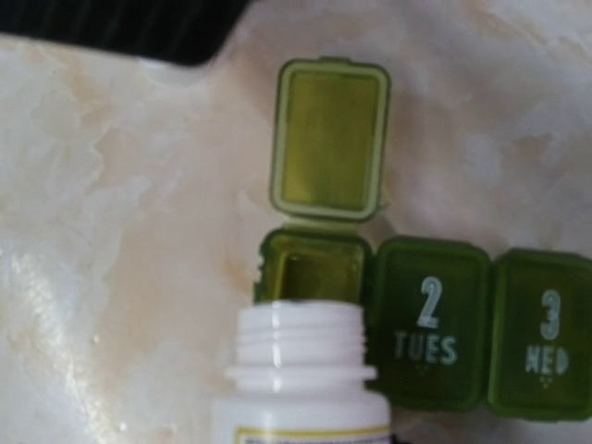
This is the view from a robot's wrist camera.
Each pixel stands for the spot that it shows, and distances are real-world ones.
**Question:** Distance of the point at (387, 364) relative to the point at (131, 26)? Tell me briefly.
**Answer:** Around 89 millimetres, point to point.

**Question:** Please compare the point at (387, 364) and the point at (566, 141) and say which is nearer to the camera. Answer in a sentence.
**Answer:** The nearer one is the point at (387, 364).

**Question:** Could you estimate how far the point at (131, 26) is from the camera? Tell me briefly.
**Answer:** Approximately 48 millimetres.

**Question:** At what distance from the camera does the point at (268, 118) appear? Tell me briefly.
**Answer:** Somewhere near 153 millimetres.

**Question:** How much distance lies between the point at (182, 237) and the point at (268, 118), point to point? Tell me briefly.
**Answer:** ~48 millimetres

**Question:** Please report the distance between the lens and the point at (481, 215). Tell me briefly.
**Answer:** Depth: 139 millimetres.

